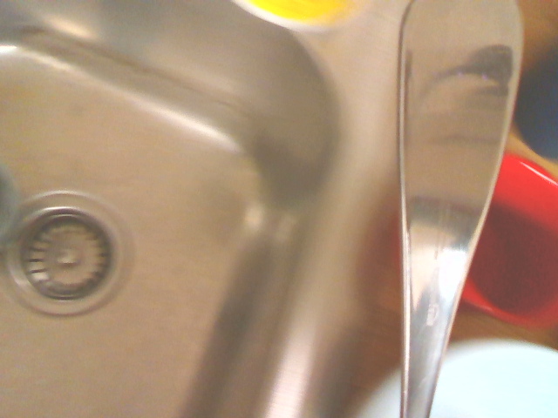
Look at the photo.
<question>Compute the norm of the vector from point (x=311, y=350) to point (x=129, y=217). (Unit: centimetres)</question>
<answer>23.3</answer>
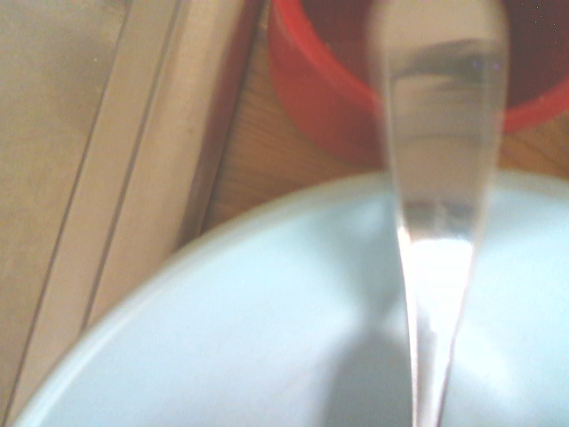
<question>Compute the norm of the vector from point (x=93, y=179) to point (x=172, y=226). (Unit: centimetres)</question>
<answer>3.0</answer>
